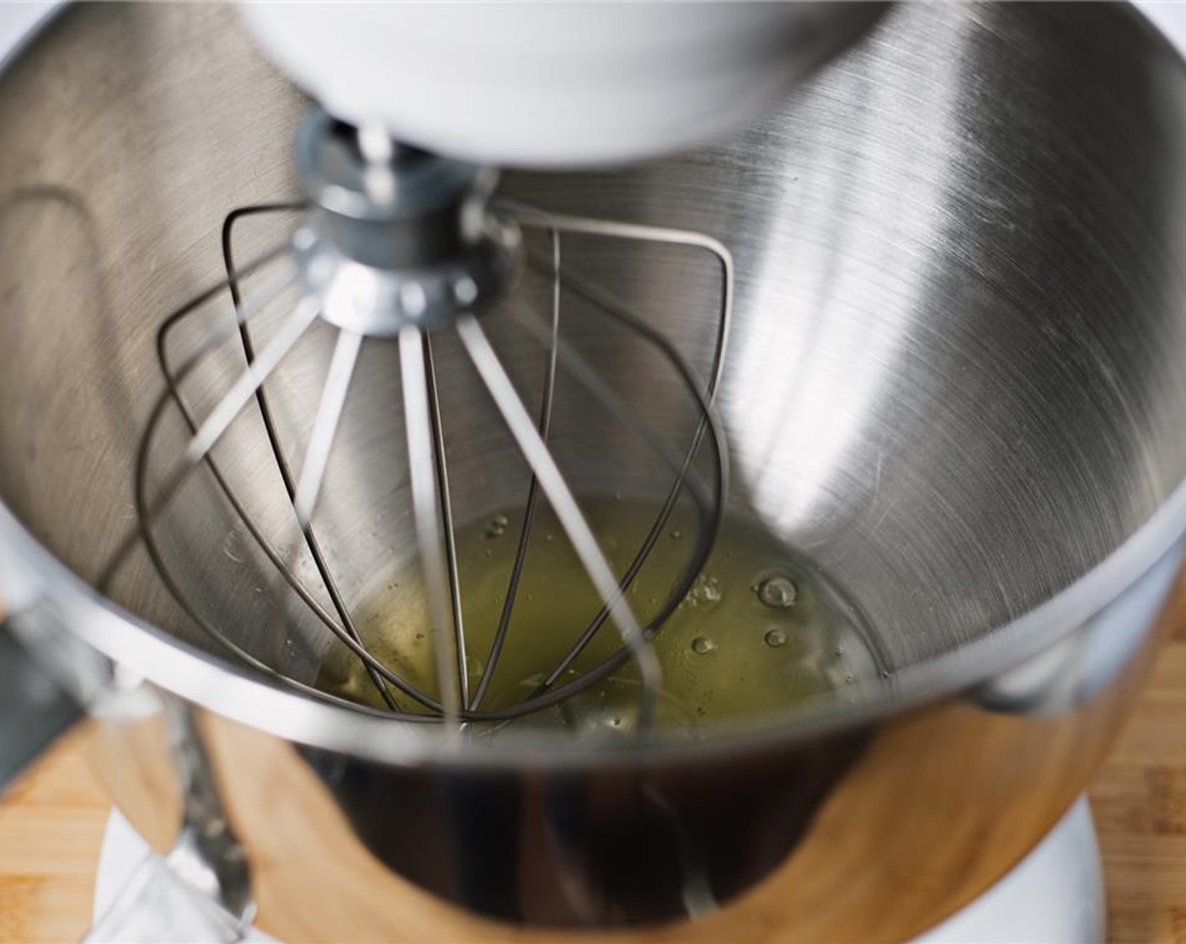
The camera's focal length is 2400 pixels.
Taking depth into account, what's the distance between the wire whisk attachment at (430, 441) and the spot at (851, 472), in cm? 8.1 cm
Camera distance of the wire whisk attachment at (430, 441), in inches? 18.1 in
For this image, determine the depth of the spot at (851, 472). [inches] 18.0 in
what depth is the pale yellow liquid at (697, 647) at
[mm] 448 mm
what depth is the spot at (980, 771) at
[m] 0.332 m
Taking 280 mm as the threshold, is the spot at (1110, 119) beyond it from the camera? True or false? True
